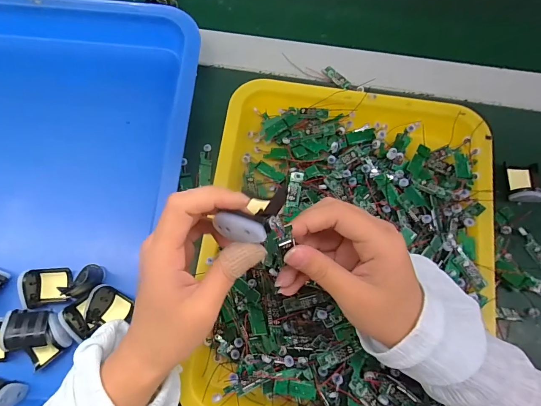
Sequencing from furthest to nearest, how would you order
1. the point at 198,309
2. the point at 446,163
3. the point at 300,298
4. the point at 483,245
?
1. the point at 446,163
2. the point at 483,245
3. the point at 300,298
4. the point at 198,309

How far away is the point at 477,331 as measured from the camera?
23.9 cm

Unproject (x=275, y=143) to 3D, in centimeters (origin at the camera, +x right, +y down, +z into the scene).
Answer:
(0.3, -6.2, 36.6)

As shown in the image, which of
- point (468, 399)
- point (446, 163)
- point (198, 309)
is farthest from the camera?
point (446, 163)

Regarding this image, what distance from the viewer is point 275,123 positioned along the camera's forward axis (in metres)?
0.37

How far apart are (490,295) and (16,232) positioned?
20.85 inches

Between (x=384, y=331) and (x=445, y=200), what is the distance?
17.5 cm

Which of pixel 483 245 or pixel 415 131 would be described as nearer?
pixel 483 245

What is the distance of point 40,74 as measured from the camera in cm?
39.1

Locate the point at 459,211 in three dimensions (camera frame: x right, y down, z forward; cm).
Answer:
(17.5, 0.9, 34.2)

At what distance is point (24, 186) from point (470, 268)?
515 mm

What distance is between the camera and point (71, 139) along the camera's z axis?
425 mm

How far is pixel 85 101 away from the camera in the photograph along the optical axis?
16.33 inches

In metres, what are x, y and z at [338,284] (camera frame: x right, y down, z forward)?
(0.041, 0.051, 0.211)

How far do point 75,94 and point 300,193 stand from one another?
0.32 metres

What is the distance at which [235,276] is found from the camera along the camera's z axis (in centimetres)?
19.7

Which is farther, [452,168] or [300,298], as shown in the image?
[452,168]

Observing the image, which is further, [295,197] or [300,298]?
[295,197]

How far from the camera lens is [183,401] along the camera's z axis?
261 millimetres

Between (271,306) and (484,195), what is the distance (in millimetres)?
229

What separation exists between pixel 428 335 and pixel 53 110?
0.47 meters

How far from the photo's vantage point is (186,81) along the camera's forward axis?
34.4 centimetres
